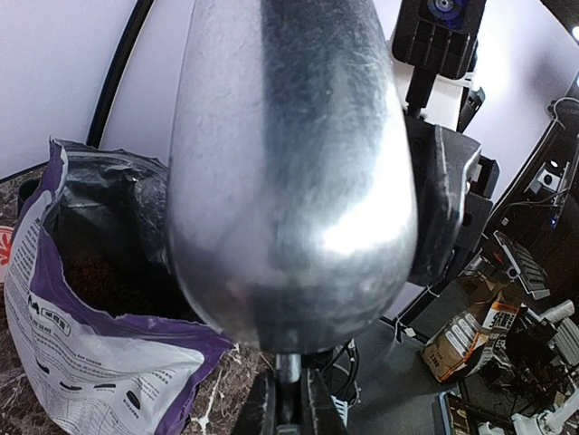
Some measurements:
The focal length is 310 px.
Pick the farther one: the spot at pixel (334,367) or the spot at pixel (261,387).
Answer: The spot at pixel (334,367)
is the spot at pixel (307,43) further away than 3.2 centimetres from cam
Yes or no?
Answer: Yes
distance camera the spot at pixel (509,389)
Round it. Don't use digits.
Answer: Two hundred twenty-one centimetres
Estimate the distance from the camera to the spot at pixel (333,381). Round it. Don't use digits.
Answer: Fifty-five centimetres
the depth at the spot at pixel (101,181)? Round it. Don't use digits.
Answer: Twenty-three centimetres
What's the 3D distance the spot at pixel (334,367) to the spot at pixel (101,181)? Round it. Don't use digits.
Answer: Fifty-five centimetres
